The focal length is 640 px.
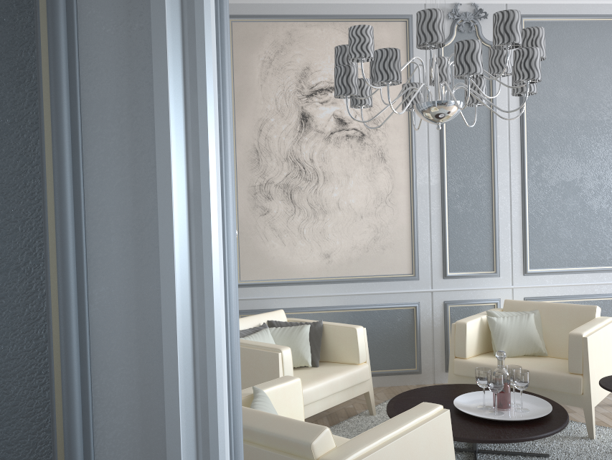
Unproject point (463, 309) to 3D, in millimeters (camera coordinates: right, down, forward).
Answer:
(1113, 561, 4511)

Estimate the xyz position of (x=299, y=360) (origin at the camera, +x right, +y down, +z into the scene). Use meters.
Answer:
(-0.04, 0.76, 3.74)

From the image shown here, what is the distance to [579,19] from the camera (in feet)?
14.8

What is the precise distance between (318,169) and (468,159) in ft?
3.51

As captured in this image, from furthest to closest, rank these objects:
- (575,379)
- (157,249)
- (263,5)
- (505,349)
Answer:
(263,5) > (505,349) > (575,379) > (157,249)

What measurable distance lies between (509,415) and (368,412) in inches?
40.6

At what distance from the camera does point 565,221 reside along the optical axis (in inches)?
180

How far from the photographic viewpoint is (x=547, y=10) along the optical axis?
4498mm

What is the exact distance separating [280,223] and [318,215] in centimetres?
27

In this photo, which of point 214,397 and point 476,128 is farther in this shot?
point 476,128

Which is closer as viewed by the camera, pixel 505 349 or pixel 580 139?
pixel 505 349

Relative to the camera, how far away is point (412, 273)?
4467 millimetres

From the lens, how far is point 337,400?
141 inches

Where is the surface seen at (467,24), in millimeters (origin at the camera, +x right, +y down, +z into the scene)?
(1132, -1436, 4448)

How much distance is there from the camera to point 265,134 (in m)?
4.33

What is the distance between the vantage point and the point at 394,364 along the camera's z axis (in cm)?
448

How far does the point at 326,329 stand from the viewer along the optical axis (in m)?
3.90

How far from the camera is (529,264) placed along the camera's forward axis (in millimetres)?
4545

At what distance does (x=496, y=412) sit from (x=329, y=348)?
1.12m

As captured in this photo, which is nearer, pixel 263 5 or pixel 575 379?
pixel 575 379

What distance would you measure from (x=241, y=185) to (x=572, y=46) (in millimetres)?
2559

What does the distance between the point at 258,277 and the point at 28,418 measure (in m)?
3.67

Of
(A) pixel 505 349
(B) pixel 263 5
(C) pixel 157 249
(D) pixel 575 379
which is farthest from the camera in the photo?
(B) pixel 263 5
